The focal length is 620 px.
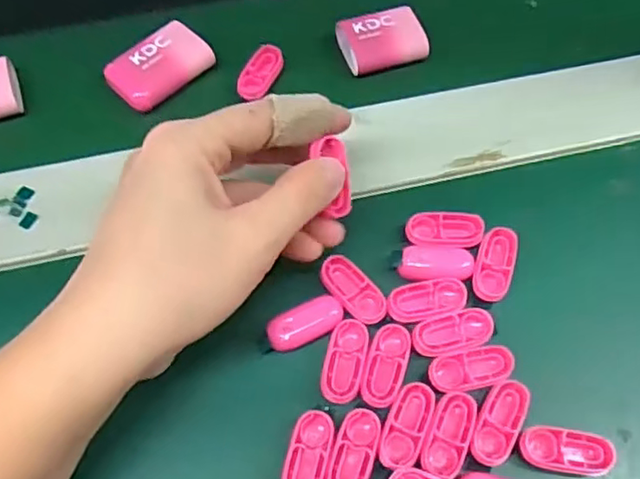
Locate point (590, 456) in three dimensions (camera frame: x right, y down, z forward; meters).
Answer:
(0.104, 0.084, 0.241)

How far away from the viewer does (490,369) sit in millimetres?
253

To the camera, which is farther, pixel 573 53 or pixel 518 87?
pixel 573 53

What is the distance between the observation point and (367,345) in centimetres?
25.7

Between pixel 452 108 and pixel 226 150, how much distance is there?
14.6 cm

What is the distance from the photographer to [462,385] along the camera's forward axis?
250 millimetres

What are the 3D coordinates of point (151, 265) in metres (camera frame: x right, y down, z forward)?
(-0.052, 0.008, 0.191)

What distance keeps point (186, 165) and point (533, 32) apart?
24.8cm

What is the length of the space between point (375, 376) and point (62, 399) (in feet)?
0.395

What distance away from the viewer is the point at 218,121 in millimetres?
220

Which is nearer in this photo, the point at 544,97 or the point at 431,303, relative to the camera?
the point at 431,303

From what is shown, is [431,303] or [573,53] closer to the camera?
[431,303]

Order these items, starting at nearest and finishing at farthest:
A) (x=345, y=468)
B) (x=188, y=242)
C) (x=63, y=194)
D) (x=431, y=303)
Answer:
(x=188, y=242)
(x=345, y=468)
(x=431, y=303)
(x=63, y=194)

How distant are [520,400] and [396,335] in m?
0.055

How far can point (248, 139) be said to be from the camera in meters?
0.230

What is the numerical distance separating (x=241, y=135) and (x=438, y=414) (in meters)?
0.132

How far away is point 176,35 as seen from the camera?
0.327 metres

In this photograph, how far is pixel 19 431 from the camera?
0.178 metres

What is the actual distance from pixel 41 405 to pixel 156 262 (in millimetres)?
52

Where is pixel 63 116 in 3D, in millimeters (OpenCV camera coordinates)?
(-218, -105, 525)

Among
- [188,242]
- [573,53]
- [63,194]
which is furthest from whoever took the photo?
[573,53]

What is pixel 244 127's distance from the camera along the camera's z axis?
227 millimetres

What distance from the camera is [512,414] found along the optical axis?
246 millimetres
